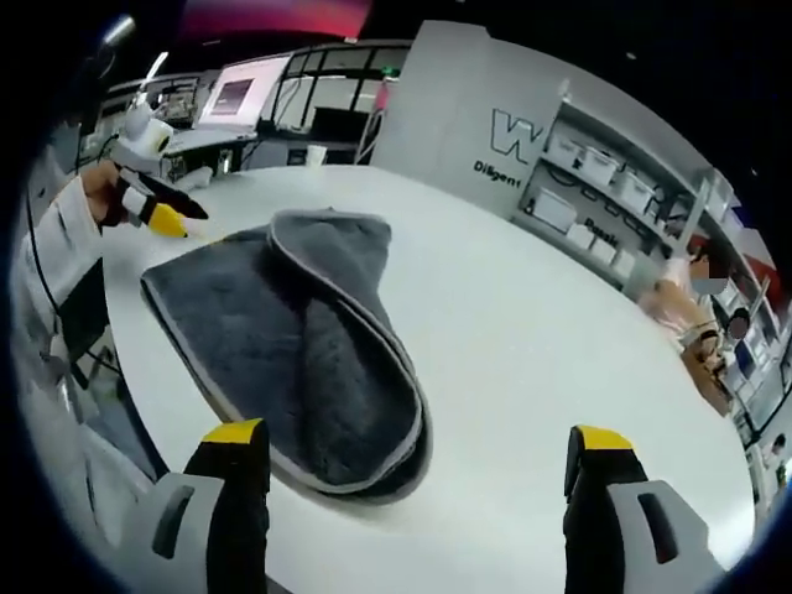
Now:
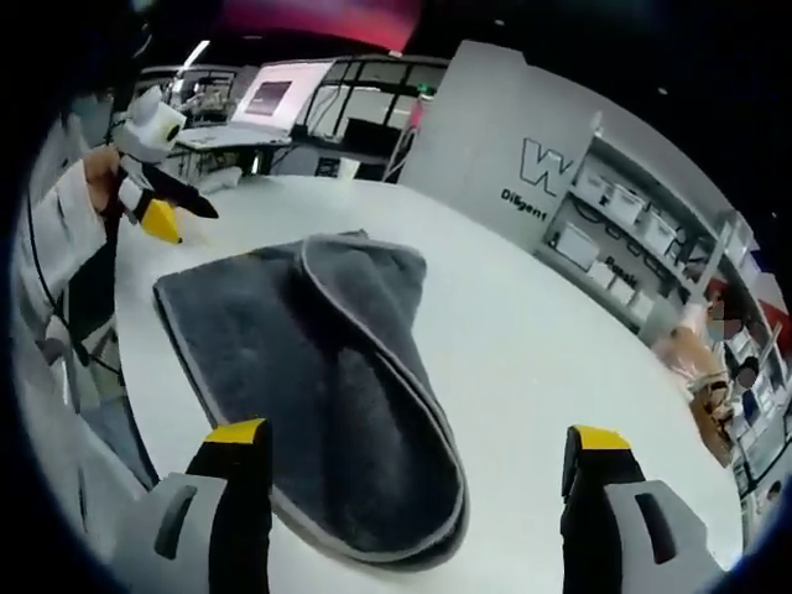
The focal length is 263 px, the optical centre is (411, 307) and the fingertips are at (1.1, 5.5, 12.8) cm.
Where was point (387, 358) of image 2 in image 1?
[349, 303]
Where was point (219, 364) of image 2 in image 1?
[204, 333]
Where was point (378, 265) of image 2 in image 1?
[343, 233]
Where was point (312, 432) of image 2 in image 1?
[286, 378]
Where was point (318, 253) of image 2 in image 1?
[285, 226]
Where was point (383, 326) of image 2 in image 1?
[344, 279]
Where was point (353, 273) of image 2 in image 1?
[319, 241]
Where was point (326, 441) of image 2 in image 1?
[298, 383]
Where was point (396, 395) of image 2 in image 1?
[358, 333]
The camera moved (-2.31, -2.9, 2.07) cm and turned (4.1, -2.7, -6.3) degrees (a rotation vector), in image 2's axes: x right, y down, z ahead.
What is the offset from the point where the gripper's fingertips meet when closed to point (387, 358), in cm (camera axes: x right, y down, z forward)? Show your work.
In image 1: (349, 303)
Lens distortion: small
Without the rotation = (349, 303) rotated by (-4.1, 2.7, 6.3) degrees = (362, 316)
Shift in y = 316 − 358 = -42 px
Pixels from centre = 316 − 307 = 9 px
Depth = (focal length × move down − pixels from centre × move ahead) ÷ shift = (263 × (-2.9) − 9 × 2.07) ÷ (-42) = (-762.7 − 18.63) ÷ (-42) = -781.33 ÷ (-42) = 18.6 cm
Right of the camera = (x − centre x) × depth ÷ focal length = (387 − 411) × 18.6 ÷ 263 = -1.7 cm
Down from the camera = (y − centre y) × depth ÷ focal length = (358 − 307) × 18.6 ÷ 263 = 3.6 cm
From the fingertips = (right, down, depth) − fingertips = (-1.7, 3.6, 18.6) − (1.1, 5.5, 12.8) = (-2.8, -1.9, 5.8) cm
Between the fingers? no
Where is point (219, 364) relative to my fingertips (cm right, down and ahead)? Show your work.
In image 1: (204, 333)
Lens distortion: too large to triangulate
Depth by eye ≈ 15.8 cm
Right of the camera ≈ -14.7 cm
Down from the camera ≈ 4.4 cm
From the fingertips = (right, down, depth) − fingertips = (-14.7, 4.4, 15.8) − (1.1, 5.5, 12.8) = (-15.8, -1.1, 3.0) cm
Between the fingers? no
